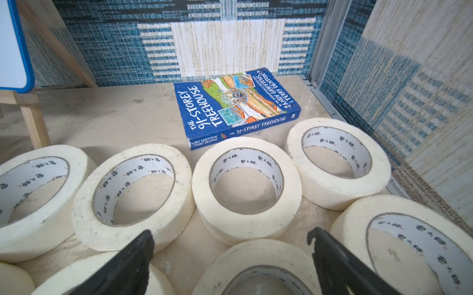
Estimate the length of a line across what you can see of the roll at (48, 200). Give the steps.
Physical span ≈ 11.7 cm
Opposite edges: (48, 146), (48, 250)
Span in pixels = 250 - 146 = 104 px
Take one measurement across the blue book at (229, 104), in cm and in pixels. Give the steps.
Physical span ≈ 19.6 cm
Opposite edges: (181, 117), (286, 90)
Span in pixels = √((286 - 181)² + (117 - 90)²) = 108 px
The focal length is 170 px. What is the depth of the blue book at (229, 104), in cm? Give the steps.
Distance = focal length × physical span / span in pixels = 170 × 19.6 / 108 = 30.9 cm
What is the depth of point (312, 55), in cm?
42.8
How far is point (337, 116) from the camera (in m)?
0.342
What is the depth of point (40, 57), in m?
0.375
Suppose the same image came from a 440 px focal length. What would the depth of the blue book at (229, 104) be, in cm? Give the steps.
Distance = focal length × physical span / span in pixels = 440 × 19.6 / 108 = 79.9 cm
